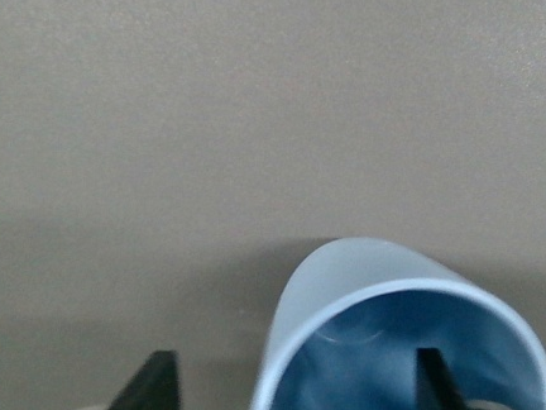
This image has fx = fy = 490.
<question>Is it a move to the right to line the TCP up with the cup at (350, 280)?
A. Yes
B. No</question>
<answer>A.</answer>
